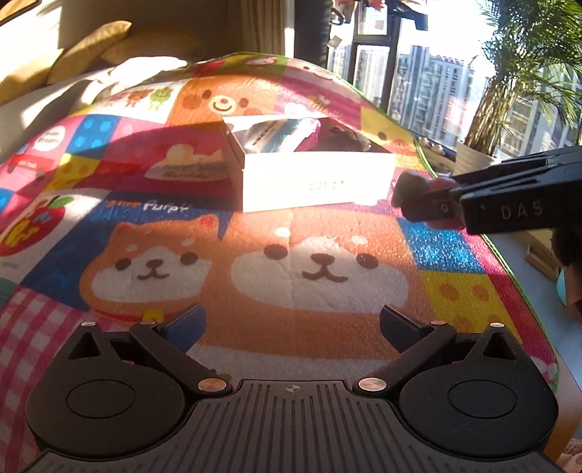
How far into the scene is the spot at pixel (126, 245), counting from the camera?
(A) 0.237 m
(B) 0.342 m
A
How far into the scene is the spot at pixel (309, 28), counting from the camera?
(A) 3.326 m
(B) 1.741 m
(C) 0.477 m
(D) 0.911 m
D
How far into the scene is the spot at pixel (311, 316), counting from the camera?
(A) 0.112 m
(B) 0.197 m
B
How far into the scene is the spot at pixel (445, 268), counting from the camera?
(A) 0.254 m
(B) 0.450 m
A
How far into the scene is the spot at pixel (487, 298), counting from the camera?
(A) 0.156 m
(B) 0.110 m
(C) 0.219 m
C
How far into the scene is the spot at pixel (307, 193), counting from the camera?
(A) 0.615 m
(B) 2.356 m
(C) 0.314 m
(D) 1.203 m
C
